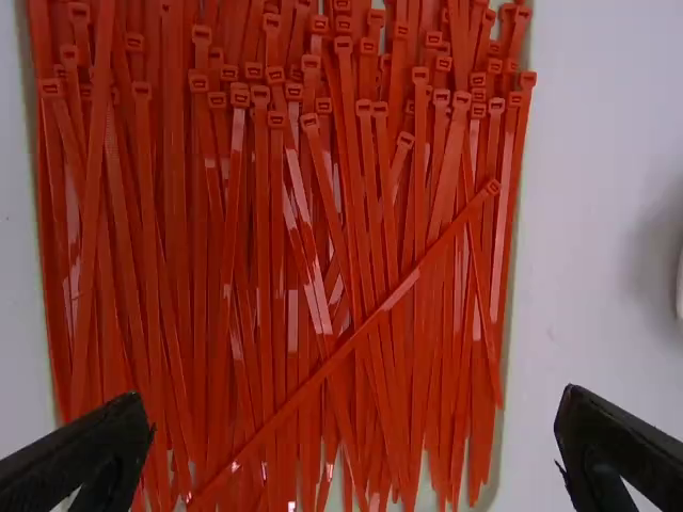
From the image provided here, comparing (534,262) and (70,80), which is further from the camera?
(534,262)

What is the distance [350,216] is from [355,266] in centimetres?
2.8

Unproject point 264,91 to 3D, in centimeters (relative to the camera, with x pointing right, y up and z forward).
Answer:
(-4.3, 8.4, 20.6)

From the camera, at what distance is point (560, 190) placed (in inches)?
10.69

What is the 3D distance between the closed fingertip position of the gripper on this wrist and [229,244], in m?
0.144

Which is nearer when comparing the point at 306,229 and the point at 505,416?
the point at 306,229

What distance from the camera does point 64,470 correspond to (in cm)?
6.8

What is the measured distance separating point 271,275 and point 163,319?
60 mm

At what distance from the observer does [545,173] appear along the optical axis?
0.267m

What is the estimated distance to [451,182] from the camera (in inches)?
9.46

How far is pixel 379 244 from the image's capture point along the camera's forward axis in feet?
0.776

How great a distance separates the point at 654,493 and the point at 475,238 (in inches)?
7.68

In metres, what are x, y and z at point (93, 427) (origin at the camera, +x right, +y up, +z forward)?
(-0.047, -0.031, 0.075)

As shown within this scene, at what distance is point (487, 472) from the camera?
285 mm

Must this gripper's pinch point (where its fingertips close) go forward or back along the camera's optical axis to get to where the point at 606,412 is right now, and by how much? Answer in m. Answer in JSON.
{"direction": "back", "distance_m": 0.017}

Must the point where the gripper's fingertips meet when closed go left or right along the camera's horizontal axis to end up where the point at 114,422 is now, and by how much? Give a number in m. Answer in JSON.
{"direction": "left", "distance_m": 0.047}

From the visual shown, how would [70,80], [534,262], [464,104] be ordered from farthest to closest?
[534,262], [464,104], [70,80]

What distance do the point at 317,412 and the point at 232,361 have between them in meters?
0.059

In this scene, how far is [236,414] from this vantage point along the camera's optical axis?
0.772 ft

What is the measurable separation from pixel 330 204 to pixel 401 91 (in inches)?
2.89

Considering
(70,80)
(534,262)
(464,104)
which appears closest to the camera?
(70,80)

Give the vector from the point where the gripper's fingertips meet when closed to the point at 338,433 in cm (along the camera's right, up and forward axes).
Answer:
(-0.8, -7.2, 15.9)

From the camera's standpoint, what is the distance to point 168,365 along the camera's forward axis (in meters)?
0.224

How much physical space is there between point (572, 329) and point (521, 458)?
0.330ft

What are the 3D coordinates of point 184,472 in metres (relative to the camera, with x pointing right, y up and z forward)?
(-0.094, -0.120, 0.233)

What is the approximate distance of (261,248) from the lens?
0.723 feet

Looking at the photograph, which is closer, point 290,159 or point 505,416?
point 290,159
